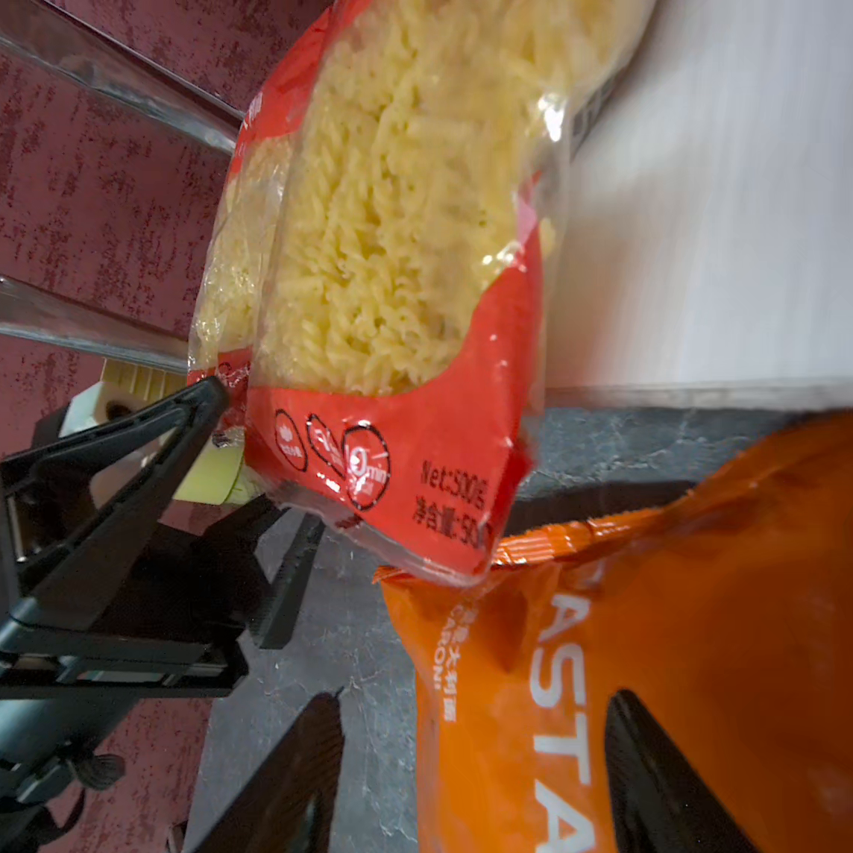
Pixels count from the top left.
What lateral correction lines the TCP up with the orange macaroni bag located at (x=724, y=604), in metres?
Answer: 0.058 right
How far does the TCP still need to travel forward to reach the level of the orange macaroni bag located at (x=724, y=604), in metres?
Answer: 0.020
